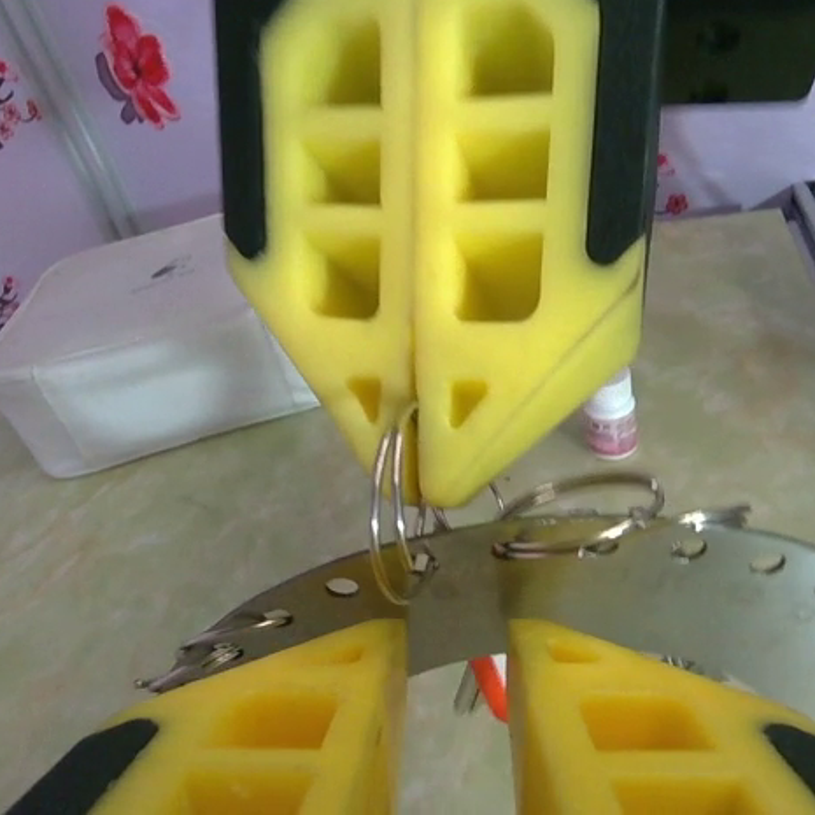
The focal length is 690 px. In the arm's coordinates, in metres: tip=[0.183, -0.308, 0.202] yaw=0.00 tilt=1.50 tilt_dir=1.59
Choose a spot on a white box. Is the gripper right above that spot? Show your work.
White box: pixel (134, 354)
Where the gripper would land: (454, 609)
Gap right in the picture ≈ -0.244 m
Gap up in the picture ≈ 0.327 m
Picture right, in the arm's axes = (cos(yaw), sin(yaw)) = (cos(0.00), sin(0.00)) = (1.000, 0.000)
Picture up, in the arm's axes = (-sin(yaw), cos(yaw)) = (0.000, 1.000)
Move = gap right × picture right + gap up × picture up = -0.244 × (1.000, 0.000) + 0.327 × (0.000, 1.000) = (-0.244, 0.327) m
New position = tip + move = (0.183, -0.308) + (-0.244, 0.327) = (-0.061, 0.019) m
Length of the move = √((-0.244)² + 0.327²) = 0.408 m
Lined up (within 0.02 m)? 0.408 ≥ 0.02, so no
